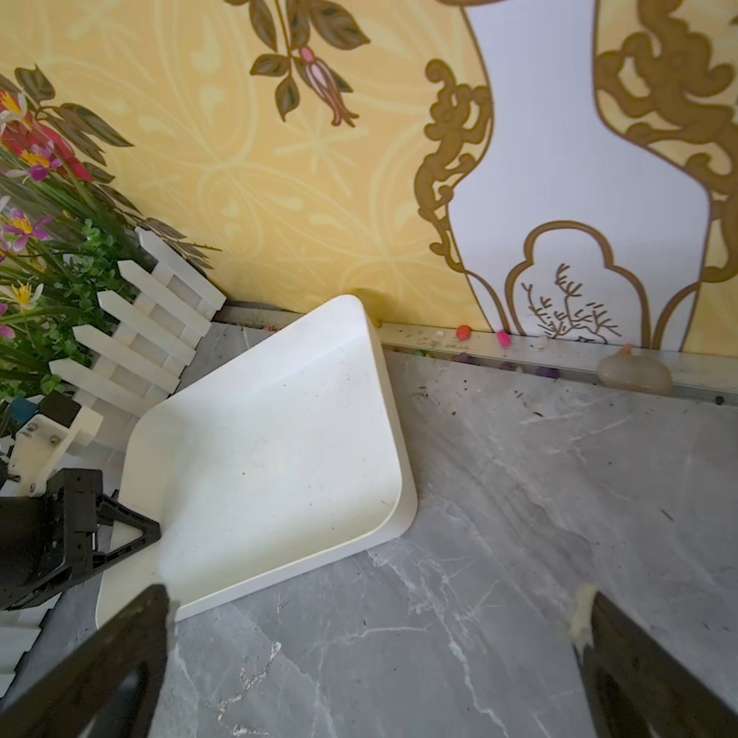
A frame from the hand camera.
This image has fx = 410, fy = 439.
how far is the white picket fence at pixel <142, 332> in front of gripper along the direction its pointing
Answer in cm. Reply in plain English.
Estimated 35.0 centimeters.
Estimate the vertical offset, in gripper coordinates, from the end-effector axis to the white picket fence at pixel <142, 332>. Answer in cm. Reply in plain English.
Shift 7.7 centimeters down.
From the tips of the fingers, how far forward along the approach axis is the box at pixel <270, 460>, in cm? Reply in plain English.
Looks like 22.5 centimeters.
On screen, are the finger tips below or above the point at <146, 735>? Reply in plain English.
In the photo, the finger tips are above the point at <146, 735>.
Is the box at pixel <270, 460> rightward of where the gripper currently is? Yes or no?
No.
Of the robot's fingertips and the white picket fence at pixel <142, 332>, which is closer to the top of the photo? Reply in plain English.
The white picket fence at pixel <142, 332> is nearer the top of the photo than the robot's fingertips.
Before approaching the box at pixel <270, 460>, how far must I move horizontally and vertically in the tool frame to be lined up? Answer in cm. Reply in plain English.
Shift 8.0 centimeters left and 13.8 centimeters down.
